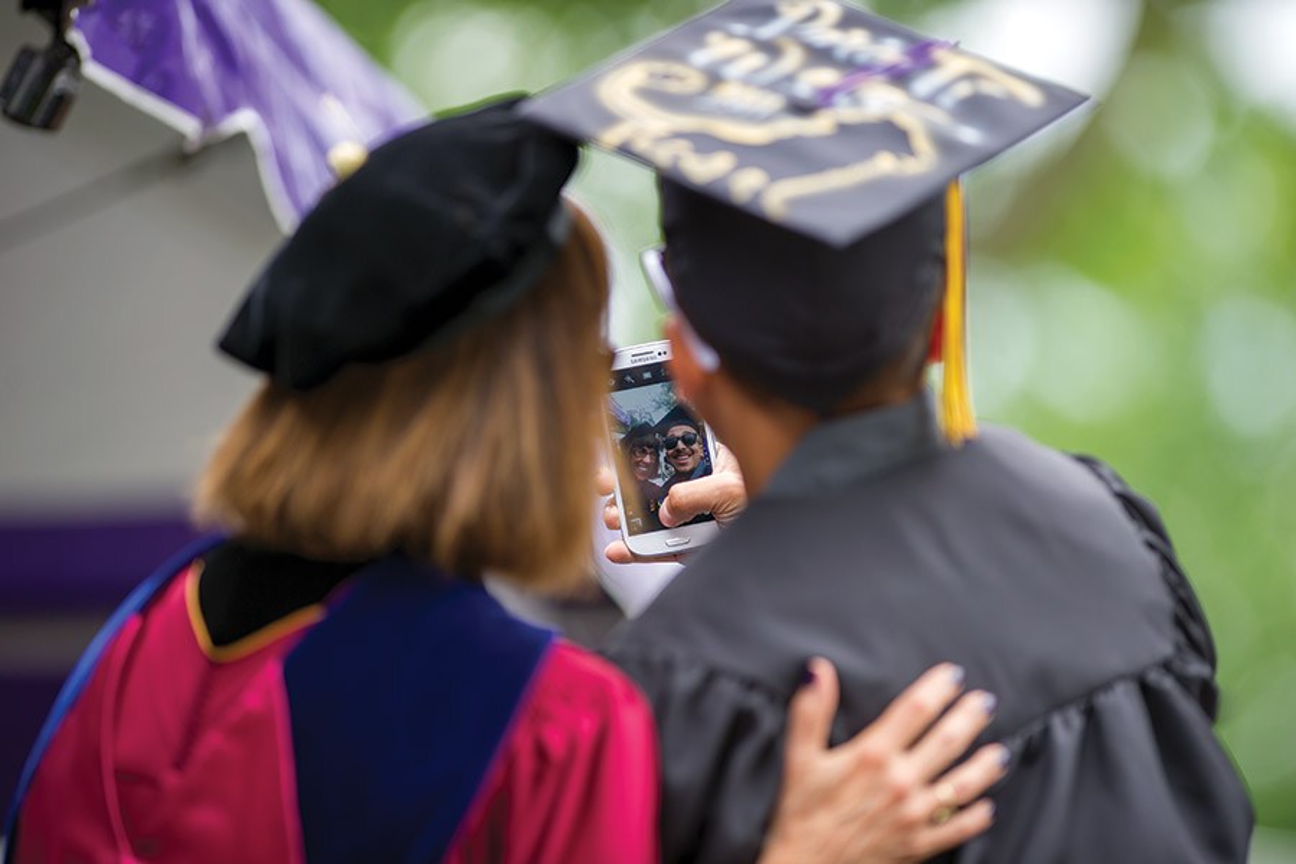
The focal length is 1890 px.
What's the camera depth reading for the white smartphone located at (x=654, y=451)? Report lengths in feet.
4.3
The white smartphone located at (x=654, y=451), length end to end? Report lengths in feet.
0.5
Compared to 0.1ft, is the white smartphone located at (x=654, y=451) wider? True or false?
true
